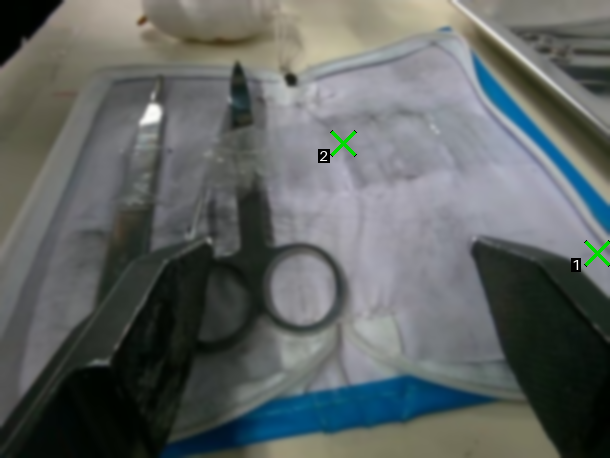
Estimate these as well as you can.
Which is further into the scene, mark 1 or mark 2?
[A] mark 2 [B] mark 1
[A]

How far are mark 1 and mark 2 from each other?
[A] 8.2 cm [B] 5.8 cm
[A]

